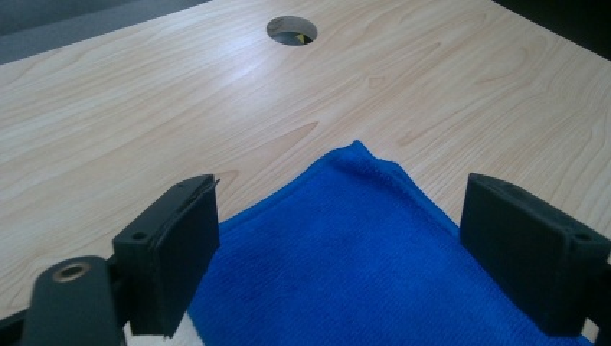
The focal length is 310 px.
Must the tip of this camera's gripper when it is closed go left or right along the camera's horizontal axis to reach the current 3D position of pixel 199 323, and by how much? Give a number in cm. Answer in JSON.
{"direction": "left", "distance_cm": 6.1}

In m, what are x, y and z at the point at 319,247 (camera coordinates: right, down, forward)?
(0.007, 0.042, 0.177)

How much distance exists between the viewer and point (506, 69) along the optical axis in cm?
30.1

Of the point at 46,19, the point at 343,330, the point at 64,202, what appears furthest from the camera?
the point at 46,19

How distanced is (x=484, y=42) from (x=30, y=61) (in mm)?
413

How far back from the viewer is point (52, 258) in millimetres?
163

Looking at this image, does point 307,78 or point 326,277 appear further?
point 307,78

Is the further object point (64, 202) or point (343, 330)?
point (64, 202)

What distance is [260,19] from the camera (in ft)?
1.001

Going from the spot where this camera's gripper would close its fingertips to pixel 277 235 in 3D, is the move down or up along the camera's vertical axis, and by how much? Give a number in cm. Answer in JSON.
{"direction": "down", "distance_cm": 2.8}

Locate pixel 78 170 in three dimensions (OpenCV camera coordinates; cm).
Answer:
(-14.2, -0.1, 19.4)

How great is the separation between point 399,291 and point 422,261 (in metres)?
0.023

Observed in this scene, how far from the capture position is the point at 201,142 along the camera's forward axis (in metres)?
0.215

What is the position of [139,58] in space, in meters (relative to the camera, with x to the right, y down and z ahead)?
(-0.138, -0.095, 0.257)

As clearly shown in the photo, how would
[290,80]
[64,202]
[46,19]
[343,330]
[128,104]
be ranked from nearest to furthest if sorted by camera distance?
1. [343,330]
2. [64,202]
3. [128,104]
4. [290,80]
5. [46,19]

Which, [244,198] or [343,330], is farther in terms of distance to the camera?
[244,198]

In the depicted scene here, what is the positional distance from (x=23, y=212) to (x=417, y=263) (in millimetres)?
225

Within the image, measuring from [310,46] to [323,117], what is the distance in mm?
89

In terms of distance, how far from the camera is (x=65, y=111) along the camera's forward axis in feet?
0.715

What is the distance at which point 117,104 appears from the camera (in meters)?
0.227

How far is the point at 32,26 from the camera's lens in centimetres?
113.0

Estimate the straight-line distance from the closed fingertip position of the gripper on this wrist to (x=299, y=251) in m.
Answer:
0.072

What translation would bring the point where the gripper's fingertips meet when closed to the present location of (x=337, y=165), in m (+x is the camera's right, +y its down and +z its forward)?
(0.011, -0.013, 0.085)

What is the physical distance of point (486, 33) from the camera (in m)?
0.335

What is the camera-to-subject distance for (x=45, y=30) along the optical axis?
44.25 inches

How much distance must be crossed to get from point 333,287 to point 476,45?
0.966ft

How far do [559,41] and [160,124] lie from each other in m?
0.417
